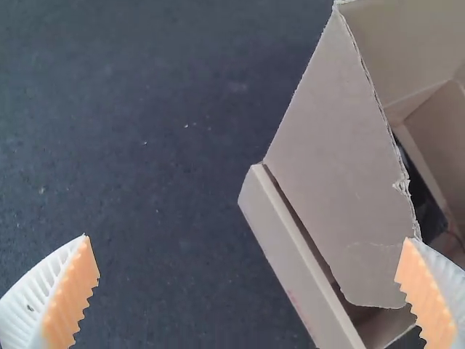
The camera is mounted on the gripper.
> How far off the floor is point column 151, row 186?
~0 millimetres
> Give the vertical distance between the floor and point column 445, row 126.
~72 millimetres
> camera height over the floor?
~288 millimetres
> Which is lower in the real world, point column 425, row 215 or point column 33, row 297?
point column 425, row 215
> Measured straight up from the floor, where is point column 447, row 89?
~96 millimetres
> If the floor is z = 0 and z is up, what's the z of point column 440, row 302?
~198 millimetres
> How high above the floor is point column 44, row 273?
~177 millimetres
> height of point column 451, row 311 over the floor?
~203 millimetres
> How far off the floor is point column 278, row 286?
~0 millimetres
